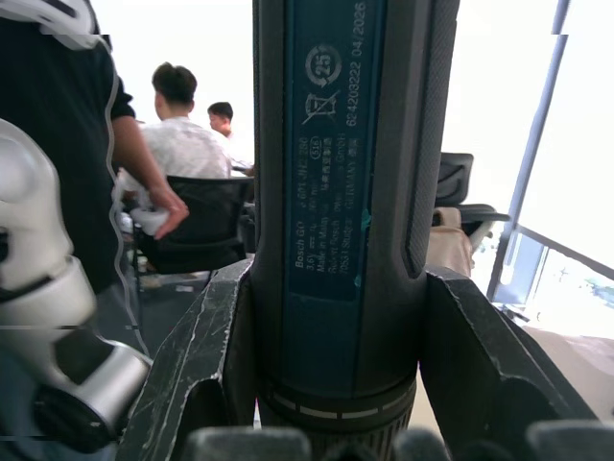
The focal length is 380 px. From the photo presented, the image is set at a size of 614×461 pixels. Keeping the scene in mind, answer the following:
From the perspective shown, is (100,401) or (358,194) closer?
(358,194)

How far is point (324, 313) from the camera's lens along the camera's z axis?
71 millimetres

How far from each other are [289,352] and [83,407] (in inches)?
10.31

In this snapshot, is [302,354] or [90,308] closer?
[302,354]

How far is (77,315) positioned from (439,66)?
0.296 meters

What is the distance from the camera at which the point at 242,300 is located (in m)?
0.072

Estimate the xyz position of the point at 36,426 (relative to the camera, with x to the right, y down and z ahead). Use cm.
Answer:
(-19.0, 13.7, 26.1)

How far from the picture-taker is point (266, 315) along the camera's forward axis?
76mm

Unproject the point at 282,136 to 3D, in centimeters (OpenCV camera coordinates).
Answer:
(-0.5, -1.5, 6.3)

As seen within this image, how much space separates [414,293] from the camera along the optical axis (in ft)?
0.244

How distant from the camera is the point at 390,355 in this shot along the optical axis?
0.250 ft

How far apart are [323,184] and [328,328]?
0.027 metres

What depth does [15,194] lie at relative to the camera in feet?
0.746

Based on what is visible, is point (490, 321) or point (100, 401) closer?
point (490, 321)

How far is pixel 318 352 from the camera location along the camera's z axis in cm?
7.4

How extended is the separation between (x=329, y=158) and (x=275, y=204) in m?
0.012

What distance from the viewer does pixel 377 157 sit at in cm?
6.2

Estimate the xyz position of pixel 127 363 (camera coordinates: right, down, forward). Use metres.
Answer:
(-0.144, 0.106, 0.296)

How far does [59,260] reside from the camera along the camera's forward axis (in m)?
0.262

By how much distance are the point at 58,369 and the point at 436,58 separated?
12.14 inches

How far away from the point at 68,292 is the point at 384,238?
0.273 m
